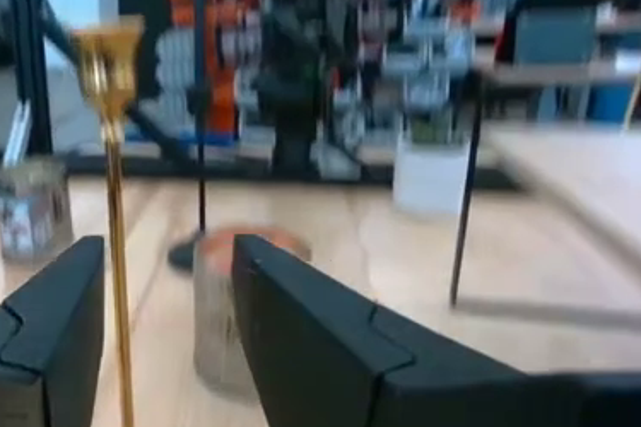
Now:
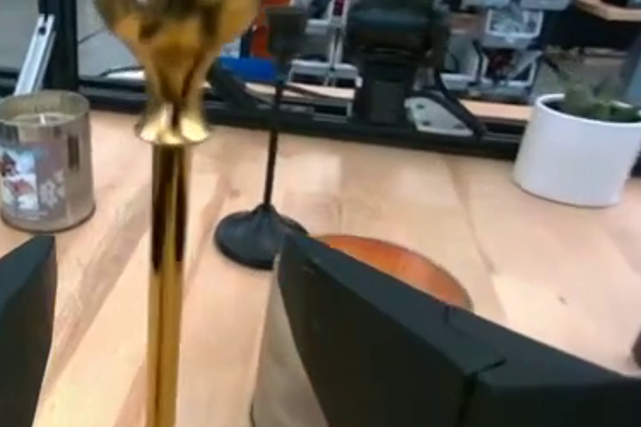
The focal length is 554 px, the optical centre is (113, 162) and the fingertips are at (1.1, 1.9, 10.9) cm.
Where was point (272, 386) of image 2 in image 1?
[206, 346]
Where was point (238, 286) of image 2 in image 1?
[186, 288]
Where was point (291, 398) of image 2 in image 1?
[218, 353]
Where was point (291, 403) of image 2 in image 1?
[218, 356]
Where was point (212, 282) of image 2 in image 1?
[167, 289]
